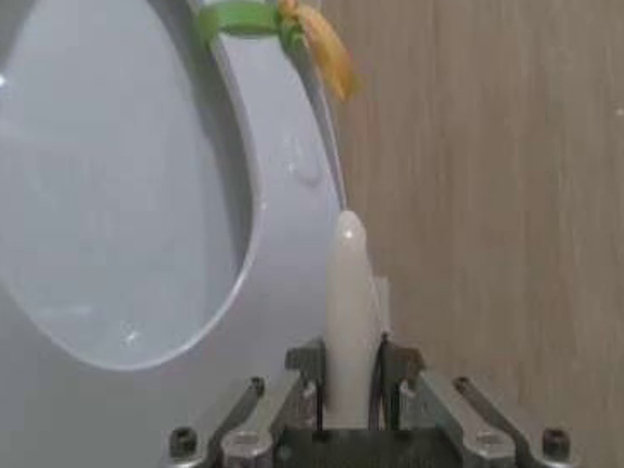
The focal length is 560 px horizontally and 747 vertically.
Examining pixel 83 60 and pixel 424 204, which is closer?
pixel 83 60

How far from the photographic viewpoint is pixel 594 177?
2.006 ft

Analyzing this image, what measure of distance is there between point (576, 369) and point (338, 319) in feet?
1.673

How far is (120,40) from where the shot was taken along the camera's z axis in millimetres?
478

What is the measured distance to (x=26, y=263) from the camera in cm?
38.7

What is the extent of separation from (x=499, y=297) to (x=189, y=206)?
1.357ft

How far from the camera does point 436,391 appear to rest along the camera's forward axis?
164 mm

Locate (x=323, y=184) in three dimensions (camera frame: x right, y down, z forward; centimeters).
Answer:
(0.9, -3.2, 47.4)

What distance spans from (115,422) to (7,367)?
6.9 centimetres

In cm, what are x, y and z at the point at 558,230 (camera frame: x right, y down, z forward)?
(28.7, -0.3, 64.1)

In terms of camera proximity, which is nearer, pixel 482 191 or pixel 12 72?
pixel 12 72

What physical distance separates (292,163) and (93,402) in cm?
20.7

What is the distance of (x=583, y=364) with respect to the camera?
24.04 inches

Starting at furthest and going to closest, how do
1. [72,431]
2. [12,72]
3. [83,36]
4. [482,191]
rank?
[482,191] → [83,36] → [12,72] → [72,431]

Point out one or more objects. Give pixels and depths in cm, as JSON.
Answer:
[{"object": "toilet brush", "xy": [350, 302], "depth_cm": 20.6}]

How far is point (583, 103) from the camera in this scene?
2.047 feet

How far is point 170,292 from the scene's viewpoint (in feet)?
1.457

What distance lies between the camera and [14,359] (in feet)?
1.000
